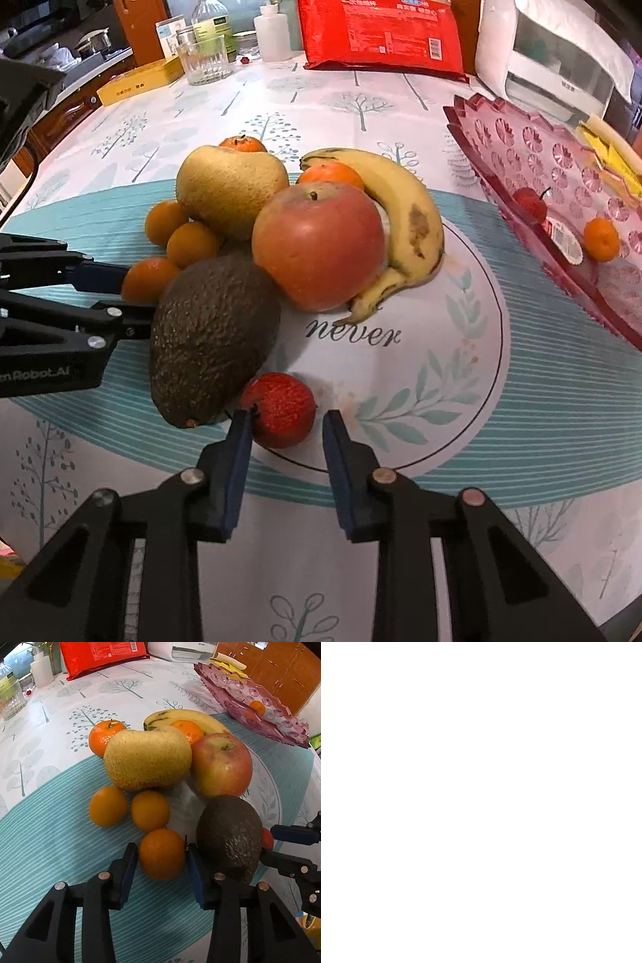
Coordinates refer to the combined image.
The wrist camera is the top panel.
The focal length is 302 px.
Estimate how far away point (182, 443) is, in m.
0.148
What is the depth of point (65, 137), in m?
0.389
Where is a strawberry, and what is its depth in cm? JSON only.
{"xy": [281, 416], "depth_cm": 11.7}
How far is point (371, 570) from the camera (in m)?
0.113
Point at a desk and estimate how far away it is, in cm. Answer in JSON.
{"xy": [533, 445], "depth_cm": 12.4}
